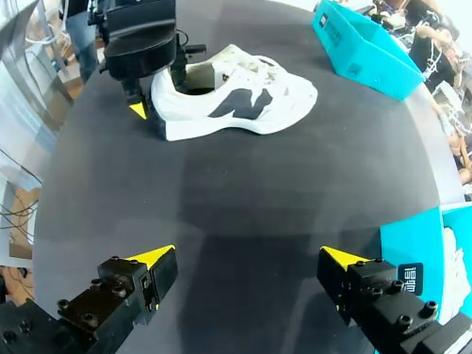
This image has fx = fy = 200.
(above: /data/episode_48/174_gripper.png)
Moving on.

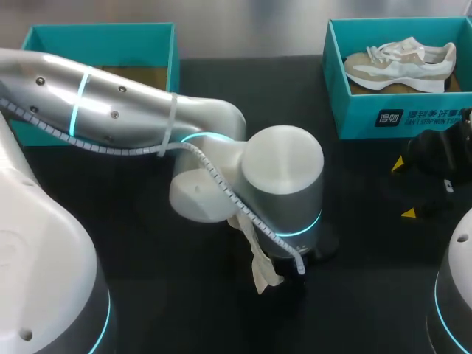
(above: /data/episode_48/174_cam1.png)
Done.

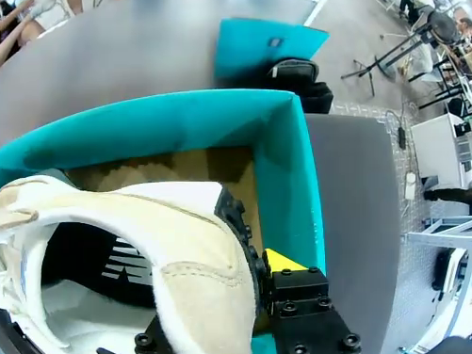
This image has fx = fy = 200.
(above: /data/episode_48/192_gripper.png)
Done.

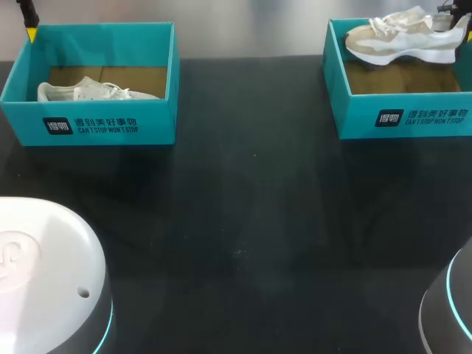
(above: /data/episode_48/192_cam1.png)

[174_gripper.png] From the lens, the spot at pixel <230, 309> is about 8.8 inches away.
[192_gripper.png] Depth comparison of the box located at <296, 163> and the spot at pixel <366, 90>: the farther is the spot at pixel <366, 90>.
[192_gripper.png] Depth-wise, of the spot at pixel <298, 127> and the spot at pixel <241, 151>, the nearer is the spot at pixel <298, 127>.
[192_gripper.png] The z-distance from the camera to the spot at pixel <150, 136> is 7.2 inches.
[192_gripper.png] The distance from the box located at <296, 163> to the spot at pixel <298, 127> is 1.1 inches.
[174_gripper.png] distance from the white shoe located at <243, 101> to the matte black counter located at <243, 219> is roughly 6.5 inches
